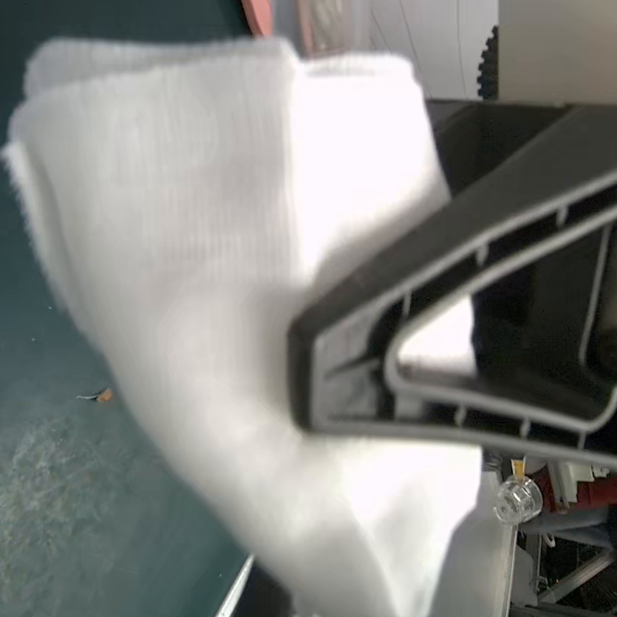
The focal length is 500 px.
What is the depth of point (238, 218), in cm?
5.5
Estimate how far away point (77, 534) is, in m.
0.228
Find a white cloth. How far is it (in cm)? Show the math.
Position in the image: (216, 174)
Edges: (209, 45), (274, 575)
Size in the image = sqrt((274 - 209)^2 + (575 - 45)^2) = 534 px
Physical size: about 6.1 cm
Distance = focal length * physical size / size in the image = 500 * 6.1 / 534 = 5.7 cm
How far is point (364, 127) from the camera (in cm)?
6.3
